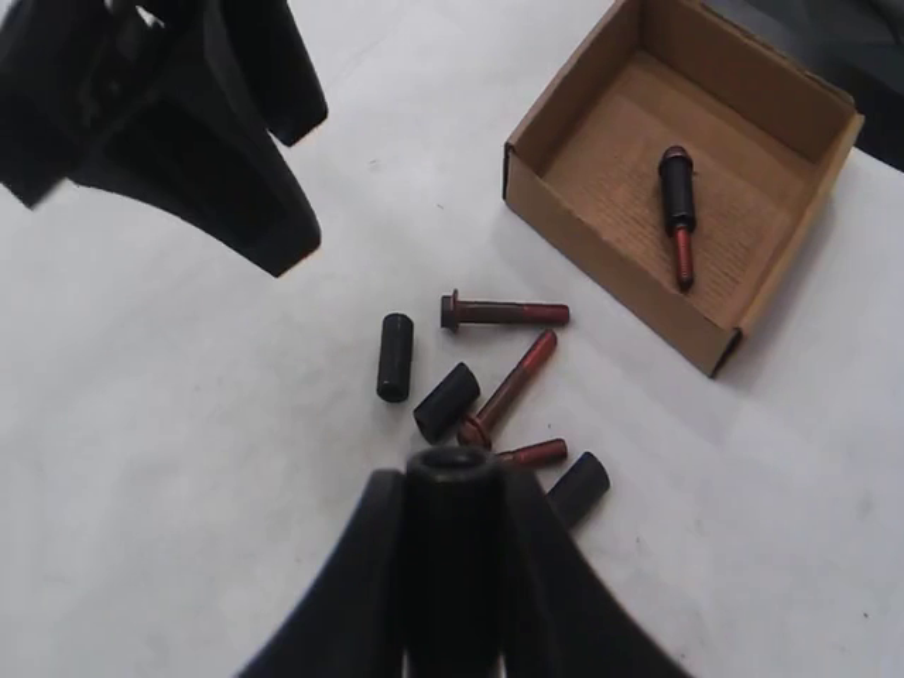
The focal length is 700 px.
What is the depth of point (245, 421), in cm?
30.8
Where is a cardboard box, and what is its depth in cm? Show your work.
Pixel: (664, 74)
Edge pixels: (596, 280), (769, 48)
Size in the image = sqrt((769 - 596)^2 + (280 - 48)^2) = 289 px
Real size ≈ 15.3 cm
Distance = focal length * real size / size in the image = 700 * 15.3 / 289 = 37.1 cm
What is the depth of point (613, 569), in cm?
28.1
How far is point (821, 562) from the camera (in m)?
0.283
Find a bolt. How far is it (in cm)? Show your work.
Pixel: (456, 311)
Edge pixels: (441, 310), (568, 310)
Size in the image = 568 - 441 = 127 px
Real size ≈ 6.0 cm
Distance = focal length * real size / size in the image = 700 * 6.0 / 127 = 33.1 cm
